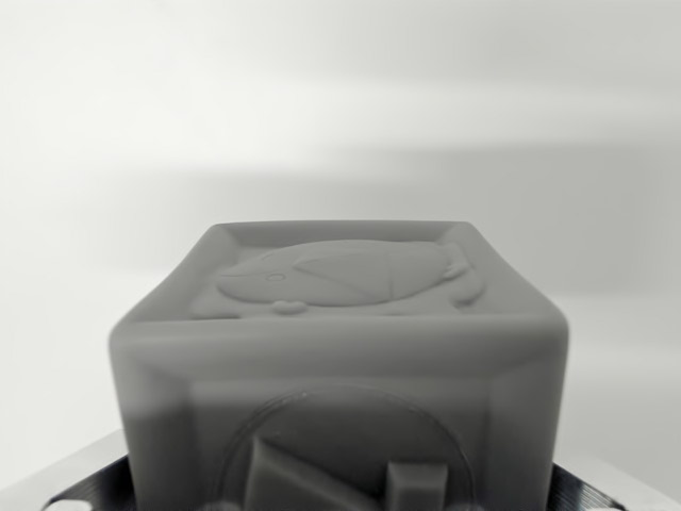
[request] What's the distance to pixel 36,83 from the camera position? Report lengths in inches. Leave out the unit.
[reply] 7.8
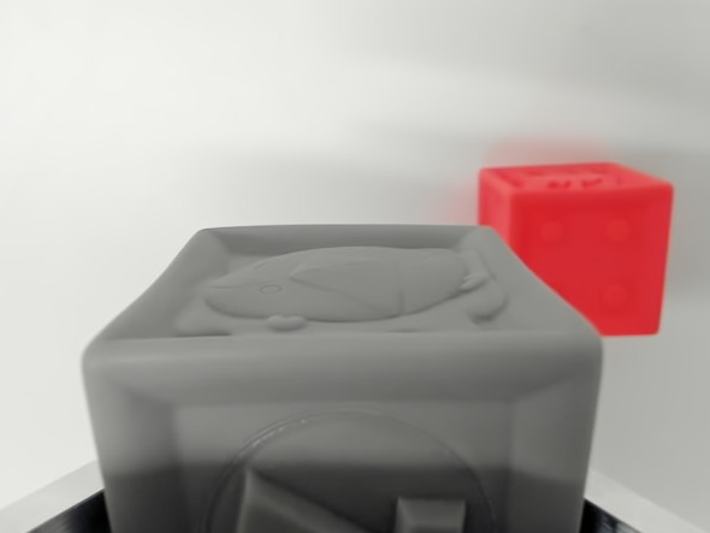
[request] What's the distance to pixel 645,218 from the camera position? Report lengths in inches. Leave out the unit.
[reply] 8.1
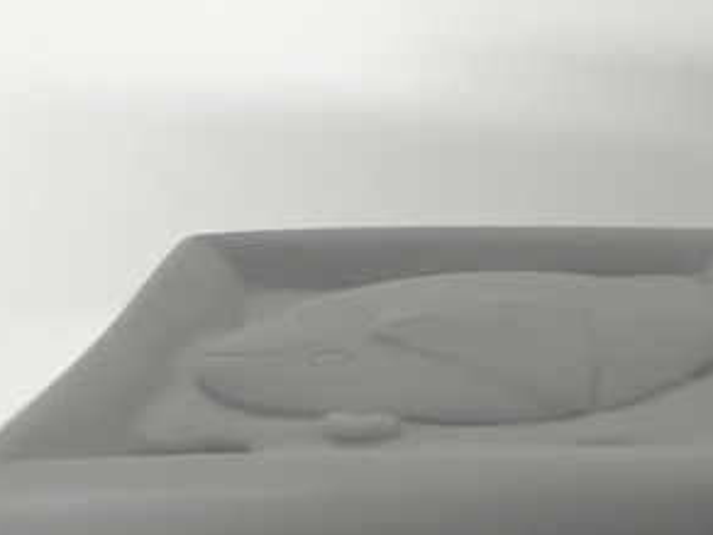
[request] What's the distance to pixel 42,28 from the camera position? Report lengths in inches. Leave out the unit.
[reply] 8.8
